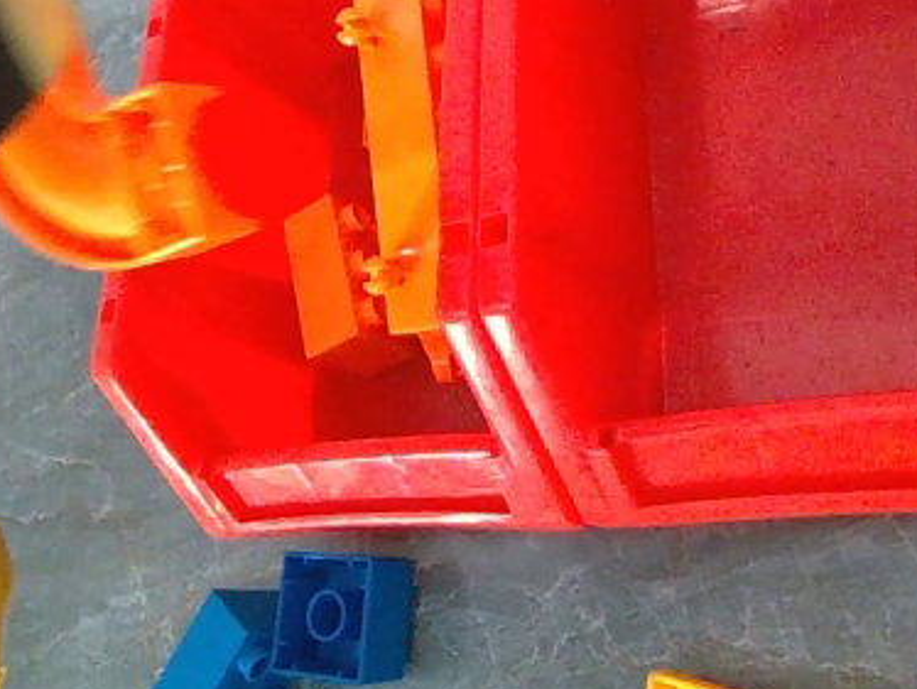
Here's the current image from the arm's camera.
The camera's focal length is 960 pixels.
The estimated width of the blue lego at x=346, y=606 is 38 millimetres.
